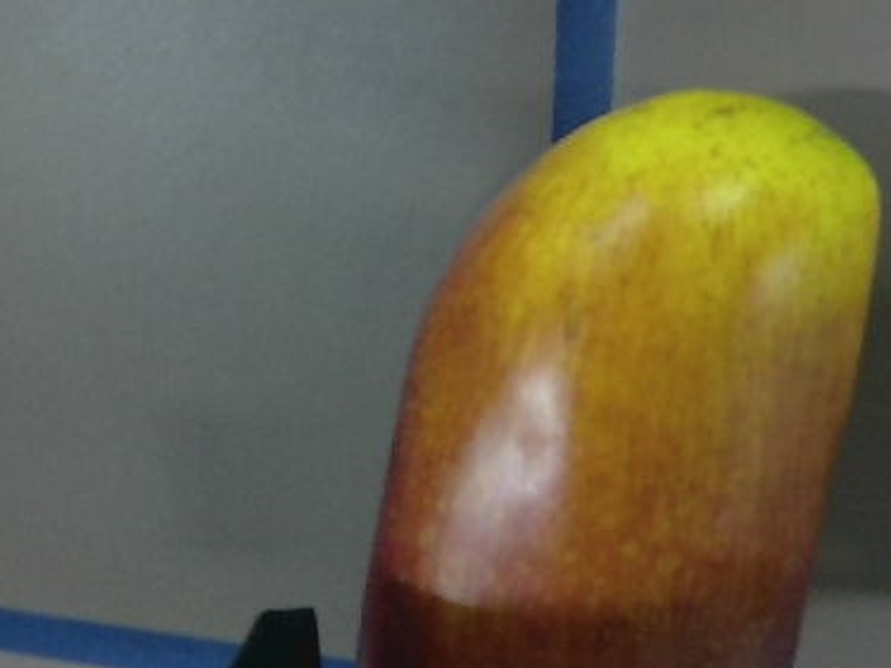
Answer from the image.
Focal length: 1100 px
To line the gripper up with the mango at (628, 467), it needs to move 0.4cm to the left.
